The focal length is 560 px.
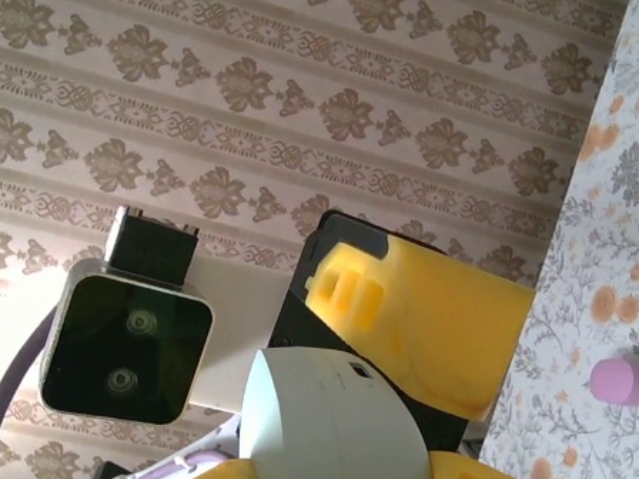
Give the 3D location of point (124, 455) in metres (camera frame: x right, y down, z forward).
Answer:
(-0.275, 0.305, 0.772)

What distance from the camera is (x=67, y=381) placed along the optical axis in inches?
6.50

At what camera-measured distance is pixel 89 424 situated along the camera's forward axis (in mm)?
762

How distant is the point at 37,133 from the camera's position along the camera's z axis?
2.327 ft

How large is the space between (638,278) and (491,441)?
30.7 cm

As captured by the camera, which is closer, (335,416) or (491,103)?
(335,416)

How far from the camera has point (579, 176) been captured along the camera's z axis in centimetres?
68.3

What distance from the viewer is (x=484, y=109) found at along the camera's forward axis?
75.5 cm

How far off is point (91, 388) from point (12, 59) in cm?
66.4

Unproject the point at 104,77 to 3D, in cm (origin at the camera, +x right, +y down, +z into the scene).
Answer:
(-26.6, -20.0, 70.9)

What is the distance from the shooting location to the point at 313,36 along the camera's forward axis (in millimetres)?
725

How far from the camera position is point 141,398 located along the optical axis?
17.6 cm

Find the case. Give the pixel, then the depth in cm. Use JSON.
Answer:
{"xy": [338, 469], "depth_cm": 7.8}

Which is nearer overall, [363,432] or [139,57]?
[363,432]

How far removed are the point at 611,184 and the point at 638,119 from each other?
0.242ft

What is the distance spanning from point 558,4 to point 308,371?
2.621 feet

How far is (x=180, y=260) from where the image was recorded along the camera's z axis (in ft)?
0.629

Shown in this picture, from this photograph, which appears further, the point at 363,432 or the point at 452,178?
the point at 452,178
